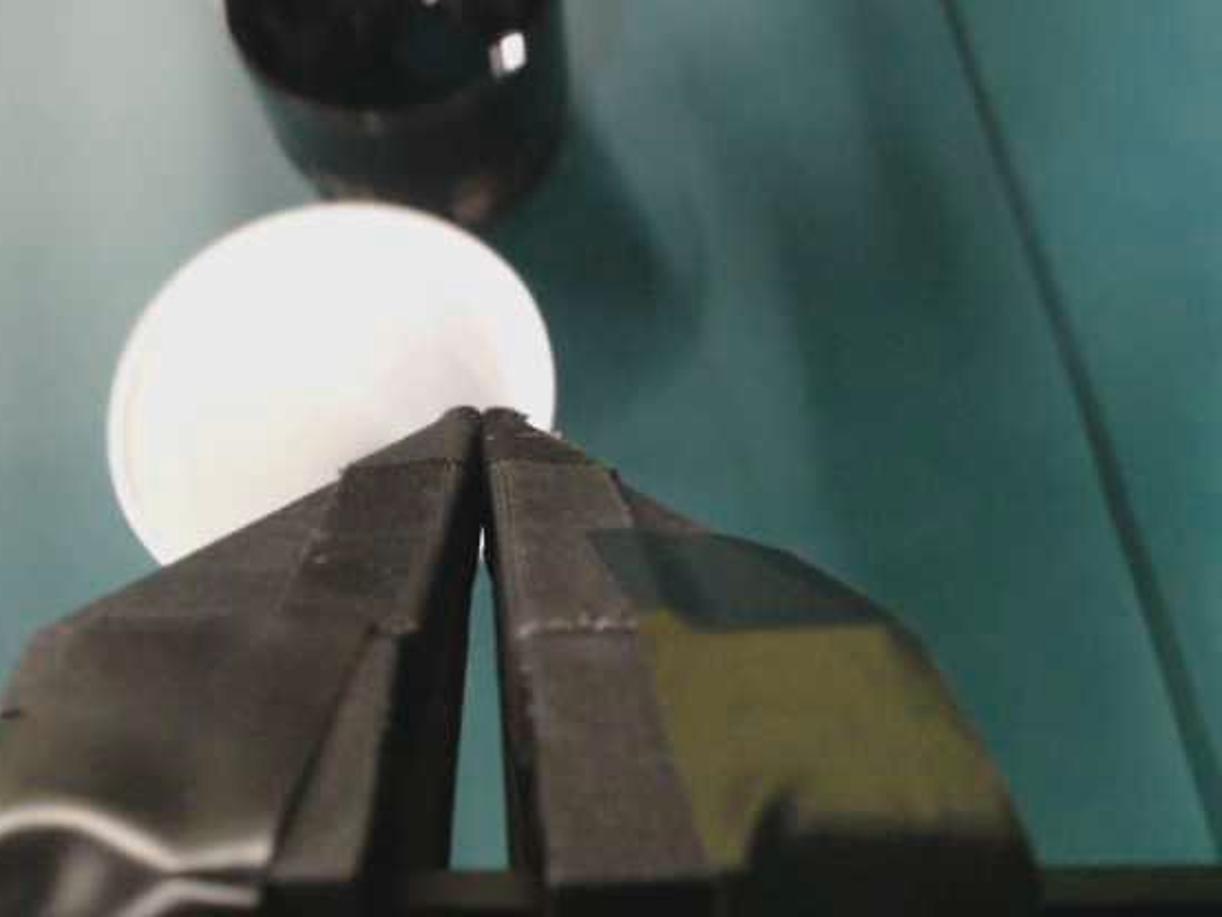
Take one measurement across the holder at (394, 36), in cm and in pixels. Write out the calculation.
Real span ~ 6.8 cm
Edges: (233, 40), (564, 40)
Apparent span = 564 - 233 = 331 px
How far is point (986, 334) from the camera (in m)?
0.324
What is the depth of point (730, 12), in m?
0.359
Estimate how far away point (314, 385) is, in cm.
28.9
